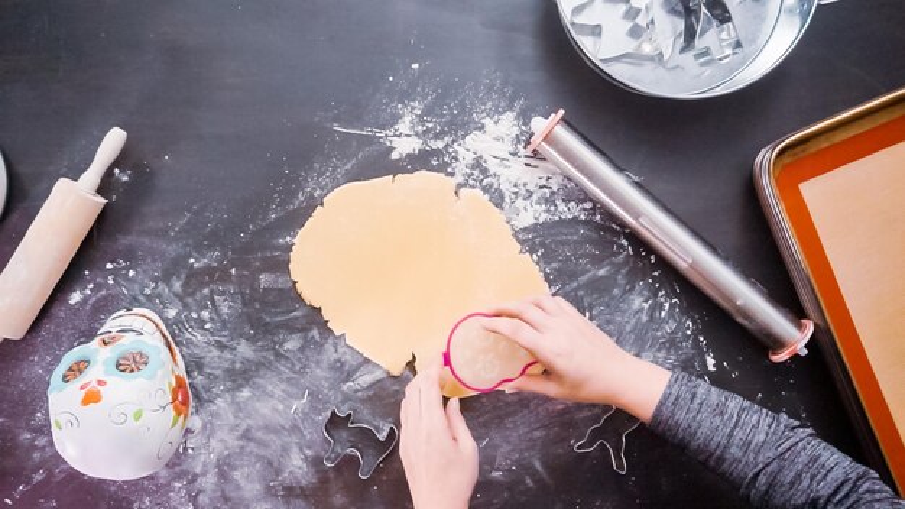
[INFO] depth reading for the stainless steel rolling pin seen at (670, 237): 112 cm
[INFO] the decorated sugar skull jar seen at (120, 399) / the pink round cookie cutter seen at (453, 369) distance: 34 cm
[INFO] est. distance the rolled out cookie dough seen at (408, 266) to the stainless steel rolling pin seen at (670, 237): 29 cm
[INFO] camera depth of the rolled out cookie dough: 114 cm
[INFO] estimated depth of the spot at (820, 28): 116 cm
